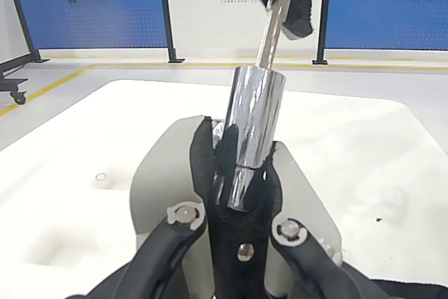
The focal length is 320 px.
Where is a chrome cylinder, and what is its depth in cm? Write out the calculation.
Pixel: (256, 88)
Edges: (233, 209), (261, 67)
Size in the image = √((261 - 233)² + (209 - 67)²) = 145 px
Real size ≈ 5.1 cm
Distance from the camera = focal length · real size / size in the image = 320 · 5.1 / 145 = 11.3 cm
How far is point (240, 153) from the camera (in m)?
0.115
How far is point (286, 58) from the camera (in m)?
3.111
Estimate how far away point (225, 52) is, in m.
3.197
